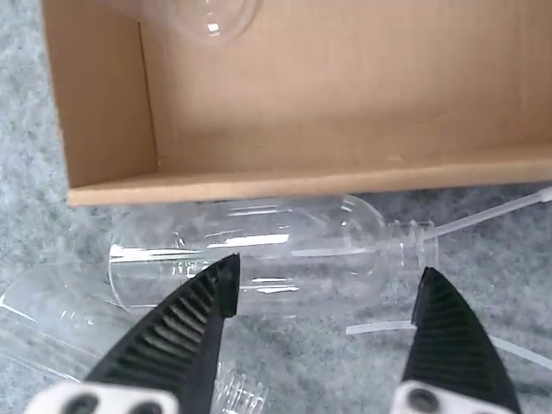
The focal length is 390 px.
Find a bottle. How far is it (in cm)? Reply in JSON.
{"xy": [315, 256], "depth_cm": 16.4}
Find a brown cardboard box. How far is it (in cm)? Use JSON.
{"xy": [351, 95], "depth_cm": 15.4}
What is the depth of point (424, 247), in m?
0.15
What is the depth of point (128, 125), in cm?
16.5
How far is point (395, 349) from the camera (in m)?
0.16
